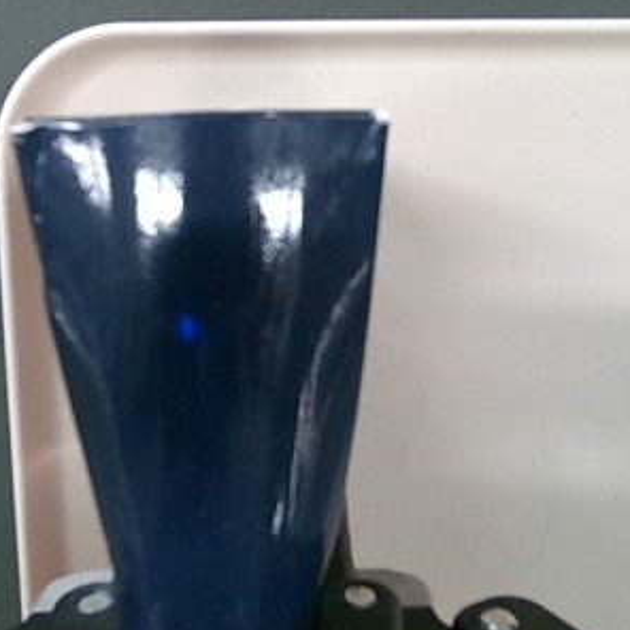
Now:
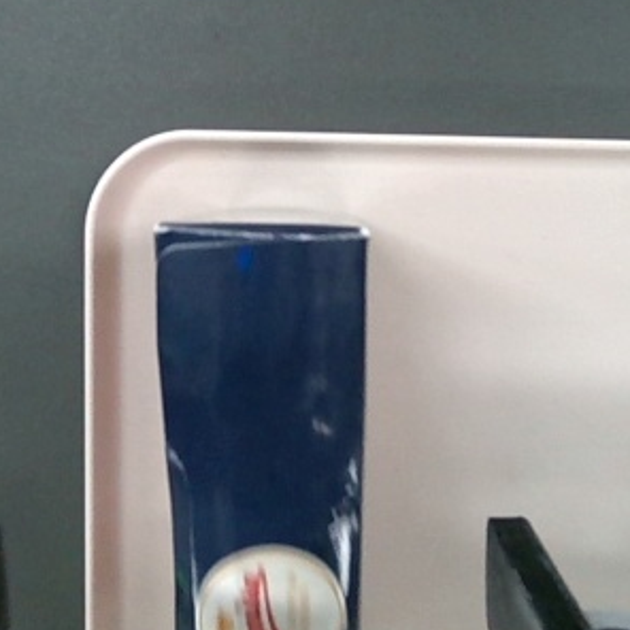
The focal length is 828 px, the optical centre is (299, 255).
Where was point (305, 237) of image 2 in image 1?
moved
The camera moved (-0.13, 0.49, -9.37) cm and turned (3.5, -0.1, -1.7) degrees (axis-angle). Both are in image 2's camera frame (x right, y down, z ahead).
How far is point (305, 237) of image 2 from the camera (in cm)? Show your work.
Same point in image 1: it moved, so can't triangulate
Estimated depth ≈ 22.5 cm
